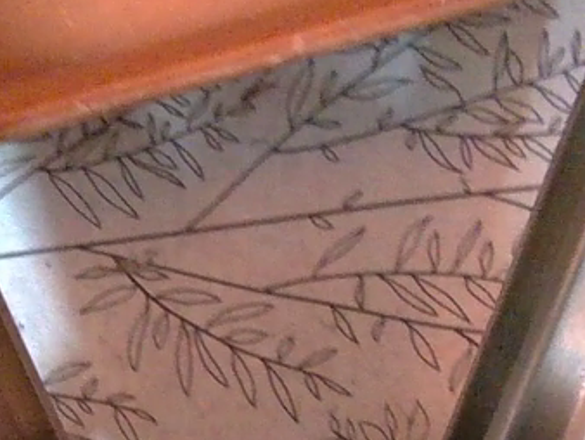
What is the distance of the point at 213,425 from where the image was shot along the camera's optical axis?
0.094 metres

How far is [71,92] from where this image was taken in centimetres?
8.2

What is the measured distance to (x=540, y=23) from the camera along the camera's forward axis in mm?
96

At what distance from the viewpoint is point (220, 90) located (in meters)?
0.094

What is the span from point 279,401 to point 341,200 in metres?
0.030

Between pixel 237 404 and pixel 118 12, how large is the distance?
0.184 feet

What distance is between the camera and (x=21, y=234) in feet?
0.306

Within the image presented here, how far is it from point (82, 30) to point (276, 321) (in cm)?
4.7

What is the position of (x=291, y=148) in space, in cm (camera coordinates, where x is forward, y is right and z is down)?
(9.5, 0.0, -1.0)

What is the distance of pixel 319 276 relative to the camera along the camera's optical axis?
9.5 cm

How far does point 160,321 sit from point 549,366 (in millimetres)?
52

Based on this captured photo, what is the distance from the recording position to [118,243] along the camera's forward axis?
0.094 m

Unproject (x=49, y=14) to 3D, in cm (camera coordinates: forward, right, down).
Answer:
(9.0, -3.3, -2.7)

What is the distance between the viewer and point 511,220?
9.6 centimetres

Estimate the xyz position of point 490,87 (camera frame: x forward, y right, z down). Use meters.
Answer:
(0.096, 0.026, -0.018)

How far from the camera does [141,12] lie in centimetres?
9.1

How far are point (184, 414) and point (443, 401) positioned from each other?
0.037 m

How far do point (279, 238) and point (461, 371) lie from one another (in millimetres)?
32
